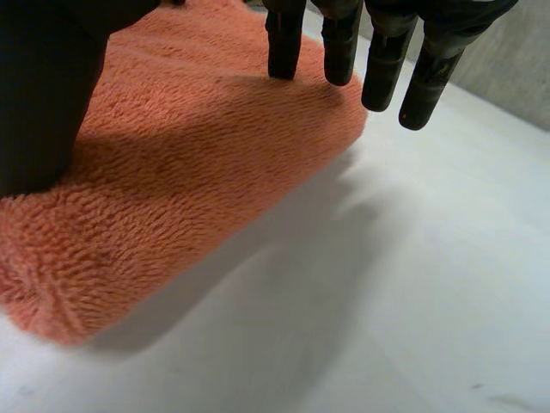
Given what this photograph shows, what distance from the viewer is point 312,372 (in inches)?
4.65

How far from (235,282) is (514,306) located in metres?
0.145

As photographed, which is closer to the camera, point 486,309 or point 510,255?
point 486,309

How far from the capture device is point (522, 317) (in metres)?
0.169

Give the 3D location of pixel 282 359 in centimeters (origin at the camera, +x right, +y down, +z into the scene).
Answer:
(0.4, 5.5, 11.9)

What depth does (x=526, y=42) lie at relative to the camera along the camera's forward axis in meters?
0.490

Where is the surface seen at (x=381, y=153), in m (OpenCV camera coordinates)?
(0.086, -0.039, 0.265)

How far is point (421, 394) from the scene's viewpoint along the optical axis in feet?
0.403

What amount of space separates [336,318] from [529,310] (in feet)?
0.373

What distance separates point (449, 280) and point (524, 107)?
1.593 ft

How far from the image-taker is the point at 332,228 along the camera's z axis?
0.591ft

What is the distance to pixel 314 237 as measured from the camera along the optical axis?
0.172 metres

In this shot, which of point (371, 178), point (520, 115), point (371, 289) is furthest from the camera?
point (520, 115)

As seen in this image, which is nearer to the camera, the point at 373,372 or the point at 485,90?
the point at 373,372

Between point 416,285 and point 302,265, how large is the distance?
0.059 m

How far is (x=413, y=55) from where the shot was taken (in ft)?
1.962

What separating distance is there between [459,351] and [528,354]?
3.8 cm

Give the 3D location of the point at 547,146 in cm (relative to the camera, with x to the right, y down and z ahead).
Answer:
(35.8, -7.4, 43.5)

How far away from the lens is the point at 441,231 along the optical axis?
20.5 centimetres

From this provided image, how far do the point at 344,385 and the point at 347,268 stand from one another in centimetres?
5.5

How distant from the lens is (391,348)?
13.4 cm

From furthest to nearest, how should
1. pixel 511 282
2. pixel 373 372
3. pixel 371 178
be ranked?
pixel 371 178 → pixel 511 282 → pixel 373 372

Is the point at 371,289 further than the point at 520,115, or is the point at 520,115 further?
the point at 520,115
